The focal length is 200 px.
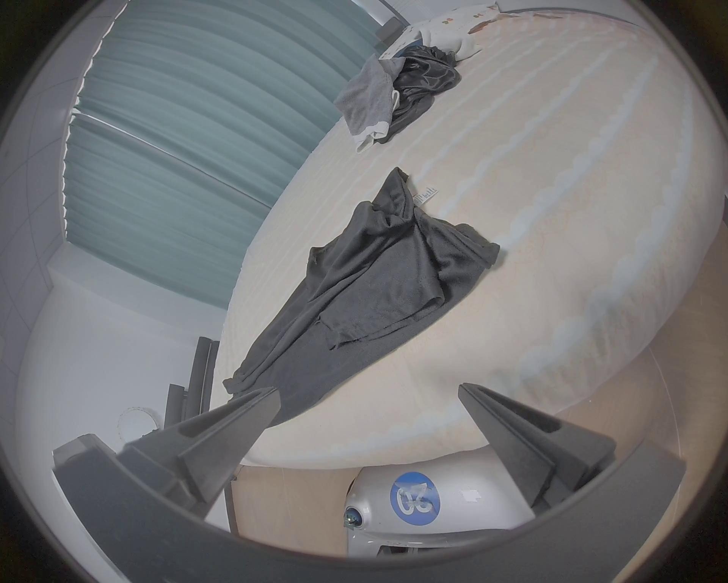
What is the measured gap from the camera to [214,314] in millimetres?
2185

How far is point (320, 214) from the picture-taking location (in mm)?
437

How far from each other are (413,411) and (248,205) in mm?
1936

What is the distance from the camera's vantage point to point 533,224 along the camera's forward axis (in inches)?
4.35

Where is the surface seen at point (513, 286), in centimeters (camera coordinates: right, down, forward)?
(10.0, -0.3, 11.2)

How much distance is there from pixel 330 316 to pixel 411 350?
0.108m

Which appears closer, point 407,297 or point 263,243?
point 407,297

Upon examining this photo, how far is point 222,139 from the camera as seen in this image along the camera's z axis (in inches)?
41.98

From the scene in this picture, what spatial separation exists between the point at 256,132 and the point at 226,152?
29.4 centimetres

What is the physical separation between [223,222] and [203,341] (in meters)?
1.395

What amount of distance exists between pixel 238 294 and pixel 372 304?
1086mm

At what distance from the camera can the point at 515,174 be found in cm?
13.0

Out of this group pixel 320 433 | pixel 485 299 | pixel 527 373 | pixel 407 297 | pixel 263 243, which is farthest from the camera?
pixel 263 243

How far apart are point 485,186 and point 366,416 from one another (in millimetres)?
238

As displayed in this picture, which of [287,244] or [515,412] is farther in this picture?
[287,244]

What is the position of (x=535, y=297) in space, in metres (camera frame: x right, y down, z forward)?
(0.108, 0.004, 0.099)

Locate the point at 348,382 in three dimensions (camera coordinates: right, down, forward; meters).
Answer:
(-0.015, 0.093, 0.188)

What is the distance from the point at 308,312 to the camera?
10.41 inches

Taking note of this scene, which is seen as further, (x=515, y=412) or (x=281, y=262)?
(x=281, y=262)

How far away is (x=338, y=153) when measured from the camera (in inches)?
22.39

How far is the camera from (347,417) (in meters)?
0.175

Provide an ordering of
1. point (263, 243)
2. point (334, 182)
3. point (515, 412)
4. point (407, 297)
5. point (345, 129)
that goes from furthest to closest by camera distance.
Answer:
point (263, 243), point (345, 129), point (334, 182), point (407, 297), point (515, 412)

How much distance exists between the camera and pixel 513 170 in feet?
0.434
